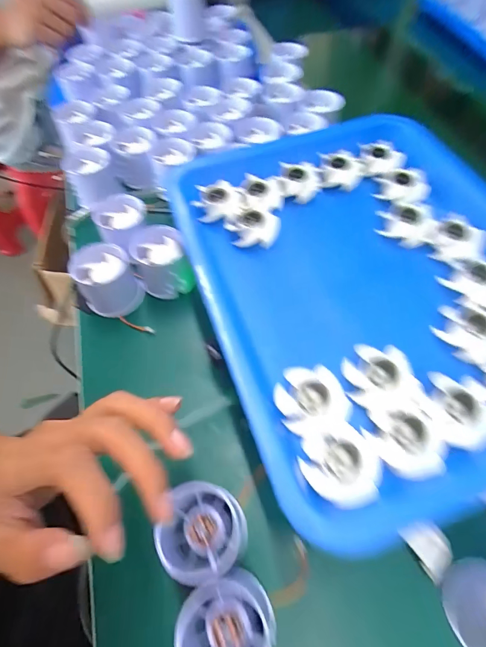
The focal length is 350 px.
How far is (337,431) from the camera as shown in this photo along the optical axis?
0.219 meters

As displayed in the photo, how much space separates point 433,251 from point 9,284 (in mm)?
1686

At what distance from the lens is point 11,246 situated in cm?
141.2

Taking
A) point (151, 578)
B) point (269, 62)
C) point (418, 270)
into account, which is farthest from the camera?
point (269, 62)

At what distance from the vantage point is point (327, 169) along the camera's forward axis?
0.346 metres

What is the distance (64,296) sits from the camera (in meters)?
0.833

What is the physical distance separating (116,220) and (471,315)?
34.9 centimetres

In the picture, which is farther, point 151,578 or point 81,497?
point 151,578

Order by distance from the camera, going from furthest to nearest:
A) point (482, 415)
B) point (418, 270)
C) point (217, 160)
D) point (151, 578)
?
1. point (217, 160)
2. point (418, 270)
3. point (151, 578)
4. point (482, 415)

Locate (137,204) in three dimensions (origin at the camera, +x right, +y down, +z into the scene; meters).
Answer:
(-0.115, -0.129, 0.379)

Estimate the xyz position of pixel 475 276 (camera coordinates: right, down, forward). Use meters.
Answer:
(0.182, -0.037, 0.274)

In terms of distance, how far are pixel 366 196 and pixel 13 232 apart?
146.7cm

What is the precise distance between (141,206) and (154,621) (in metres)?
0.367

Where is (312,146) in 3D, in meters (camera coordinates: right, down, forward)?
(0.071, -0.182, 0.358)

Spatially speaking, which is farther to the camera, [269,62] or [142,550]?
[269,62]

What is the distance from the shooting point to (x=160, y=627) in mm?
247

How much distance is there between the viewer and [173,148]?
1.422ft

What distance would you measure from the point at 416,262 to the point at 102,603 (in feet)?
1.196

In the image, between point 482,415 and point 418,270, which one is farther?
point 418,270

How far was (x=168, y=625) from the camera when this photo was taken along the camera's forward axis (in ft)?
0.811

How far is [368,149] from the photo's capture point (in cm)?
35.9

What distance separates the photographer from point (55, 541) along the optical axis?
0.489 feet

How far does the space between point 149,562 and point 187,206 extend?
0.303 meters
